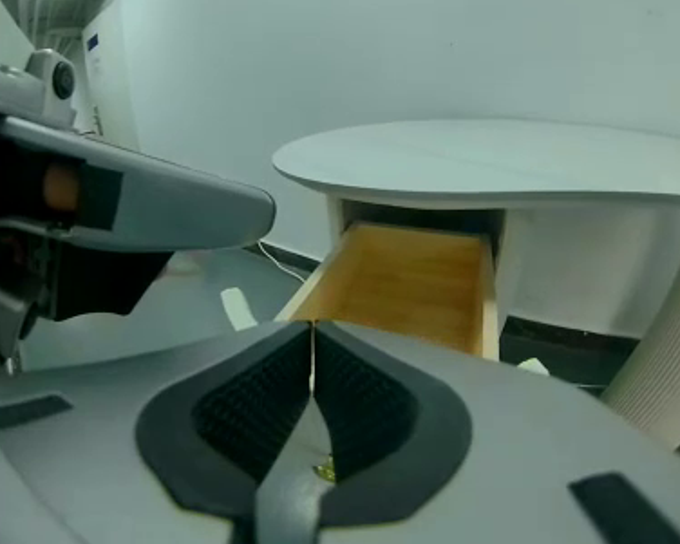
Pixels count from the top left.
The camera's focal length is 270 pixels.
1. is the surface at (x=543, y=347) behind the surface at (x=454, y=340) depth-wise
1) Yes 2) No
1) Yes
2. Tell me how far into the scene the surface at (x=255, y=273) sits, measured from the camera.
1) 67.1 cm 2) 143.8 cm
2) 143.8 cm
3. Depth of the surface at (x=404, y=44) from the viewer?
1) 27.4 cm 2) 60.0 cm 3) 40.6 cm 4) 18.5 cm
2) 60.0 cm
4. Find the distance between the surface at (x=255, y=22) and the camera.
1) 75.9 cm 2) 132.0 cm
1) 75.9 cm
